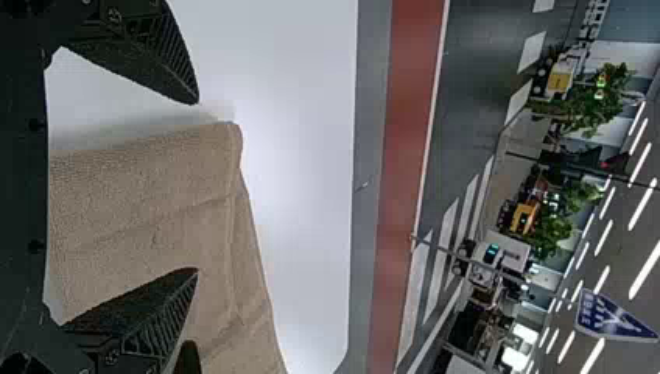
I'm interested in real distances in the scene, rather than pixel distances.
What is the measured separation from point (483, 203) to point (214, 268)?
713.7cm

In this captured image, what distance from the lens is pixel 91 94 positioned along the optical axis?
0.263m

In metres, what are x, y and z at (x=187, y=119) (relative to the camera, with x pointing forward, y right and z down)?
(0.330, -0.140, -0.065)

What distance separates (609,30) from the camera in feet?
37.669

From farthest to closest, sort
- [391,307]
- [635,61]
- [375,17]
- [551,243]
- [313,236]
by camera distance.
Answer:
[635,61]
[551,243]
[391,307]
[375,17]
[313,236]

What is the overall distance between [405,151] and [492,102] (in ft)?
9.684

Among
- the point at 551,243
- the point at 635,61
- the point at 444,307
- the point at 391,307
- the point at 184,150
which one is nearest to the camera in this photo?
the point at 184,150

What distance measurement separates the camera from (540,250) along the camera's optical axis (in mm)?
9496

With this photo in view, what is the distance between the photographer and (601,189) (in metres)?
11.688

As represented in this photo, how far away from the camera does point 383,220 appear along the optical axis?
2949 mm

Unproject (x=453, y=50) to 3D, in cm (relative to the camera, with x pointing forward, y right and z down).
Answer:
(312.9, 115.3, -125.9)

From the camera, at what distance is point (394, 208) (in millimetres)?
3085

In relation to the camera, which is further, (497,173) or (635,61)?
(635,61)

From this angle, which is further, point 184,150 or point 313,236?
point 313,236

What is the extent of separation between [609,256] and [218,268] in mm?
10763

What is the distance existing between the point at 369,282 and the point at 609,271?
7824mm

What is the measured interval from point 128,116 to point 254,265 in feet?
0.777

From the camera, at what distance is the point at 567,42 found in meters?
10.536

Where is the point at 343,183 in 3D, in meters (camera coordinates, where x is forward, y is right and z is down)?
(0.582, 0.022, -0.004)

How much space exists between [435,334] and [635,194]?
5.998 meters

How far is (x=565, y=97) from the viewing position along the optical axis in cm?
764.1

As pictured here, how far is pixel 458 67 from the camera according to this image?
3.378 meters

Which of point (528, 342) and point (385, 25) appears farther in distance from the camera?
point (528, 342)
